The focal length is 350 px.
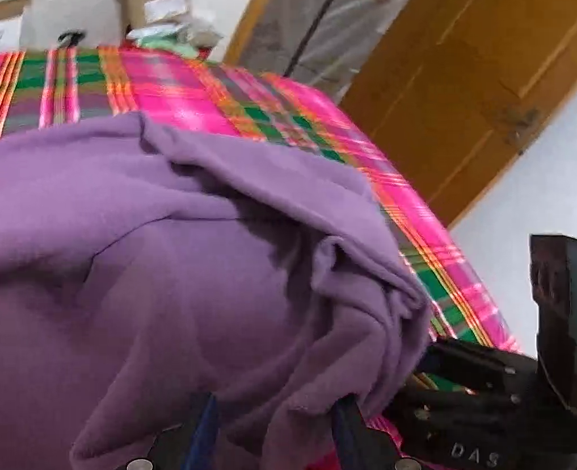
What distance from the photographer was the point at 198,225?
17.5 centimetres

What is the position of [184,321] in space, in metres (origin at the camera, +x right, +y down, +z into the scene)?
(-0.040, 0.032, 0.128)

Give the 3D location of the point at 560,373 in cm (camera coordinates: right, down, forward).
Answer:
(11.4, 4.9, 10.5)

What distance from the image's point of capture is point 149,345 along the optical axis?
0.117 meters

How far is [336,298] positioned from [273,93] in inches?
17.83

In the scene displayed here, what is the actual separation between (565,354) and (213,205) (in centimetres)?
18.2

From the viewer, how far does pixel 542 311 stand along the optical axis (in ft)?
0.475

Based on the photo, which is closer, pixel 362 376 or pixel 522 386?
pixel 362 376

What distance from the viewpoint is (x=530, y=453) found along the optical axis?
0.091 meters

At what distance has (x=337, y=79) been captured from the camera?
1871mm

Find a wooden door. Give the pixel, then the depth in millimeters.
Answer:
[496,55], 1109 millimeters

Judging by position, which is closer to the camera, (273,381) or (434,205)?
(273,381)

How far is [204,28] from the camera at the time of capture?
0.983m

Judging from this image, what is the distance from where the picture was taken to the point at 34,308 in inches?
5.00

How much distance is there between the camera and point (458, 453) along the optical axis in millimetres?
104

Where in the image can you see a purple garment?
(65, 283)

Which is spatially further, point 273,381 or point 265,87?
point 265,87

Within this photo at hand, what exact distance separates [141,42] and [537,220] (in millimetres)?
1542

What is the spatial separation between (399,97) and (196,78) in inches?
54.60
